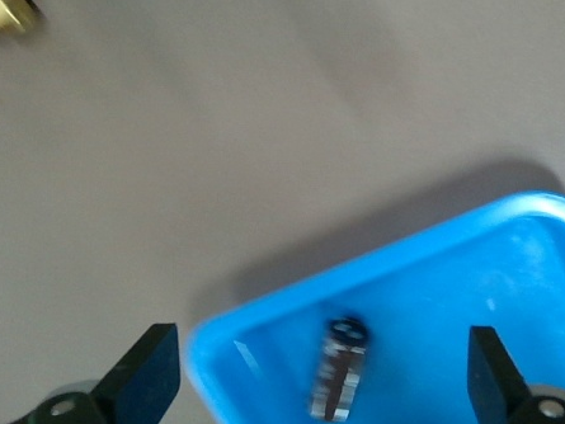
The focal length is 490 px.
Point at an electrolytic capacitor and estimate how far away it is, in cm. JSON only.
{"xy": [345, 339], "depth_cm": 29.9}
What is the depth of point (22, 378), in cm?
37.4
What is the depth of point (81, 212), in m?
0.329
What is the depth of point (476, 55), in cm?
27.1
